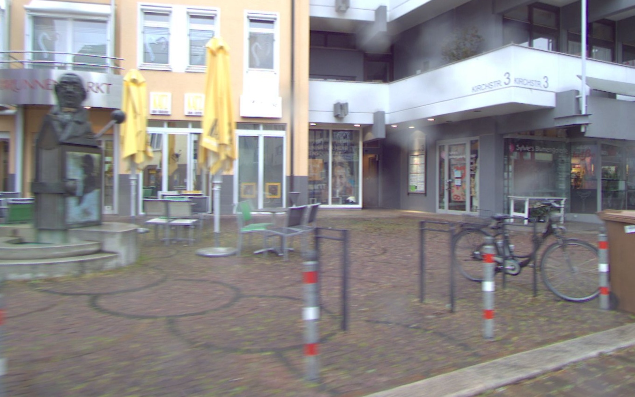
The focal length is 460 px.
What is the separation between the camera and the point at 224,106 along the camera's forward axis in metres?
7.62

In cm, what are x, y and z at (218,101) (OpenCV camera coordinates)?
(-163, -154, 751)

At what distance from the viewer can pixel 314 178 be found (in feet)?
58.0

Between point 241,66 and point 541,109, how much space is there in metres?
8.85

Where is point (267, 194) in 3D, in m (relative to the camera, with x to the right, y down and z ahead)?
(-1.64, -0.12, 15.06)

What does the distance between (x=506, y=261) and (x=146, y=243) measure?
6156mm

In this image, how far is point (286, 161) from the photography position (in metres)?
14.9

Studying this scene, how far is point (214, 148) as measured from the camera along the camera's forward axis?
295 inches

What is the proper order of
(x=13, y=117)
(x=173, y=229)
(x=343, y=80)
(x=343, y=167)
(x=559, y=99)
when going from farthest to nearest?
(x=343, y=167) → (x=343, y=80) → (x=13, y=117) → (x=559, y=99) → (x=173, y=229)

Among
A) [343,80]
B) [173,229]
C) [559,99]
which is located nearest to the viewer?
[173,229]

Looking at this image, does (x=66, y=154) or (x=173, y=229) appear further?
(x=173, y=229)

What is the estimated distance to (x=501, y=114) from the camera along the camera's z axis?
1371 centimetres

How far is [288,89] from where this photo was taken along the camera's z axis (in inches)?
583

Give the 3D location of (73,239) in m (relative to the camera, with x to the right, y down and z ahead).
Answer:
(-3.51, 0.57, 6.57)

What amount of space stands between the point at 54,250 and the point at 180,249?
8.15 feet

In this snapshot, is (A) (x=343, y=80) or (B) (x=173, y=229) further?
(A) (x=343, y=80)

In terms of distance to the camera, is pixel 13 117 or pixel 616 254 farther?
pixel 13 117

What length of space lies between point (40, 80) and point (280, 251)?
29.2 feet

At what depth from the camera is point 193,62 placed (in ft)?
46.6

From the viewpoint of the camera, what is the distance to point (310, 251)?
8.11 m

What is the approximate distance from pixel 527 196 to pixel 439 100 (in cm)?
392

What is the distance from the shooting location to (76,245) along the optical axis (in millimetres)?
6188

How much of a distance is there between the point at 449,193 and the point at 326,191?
435cm
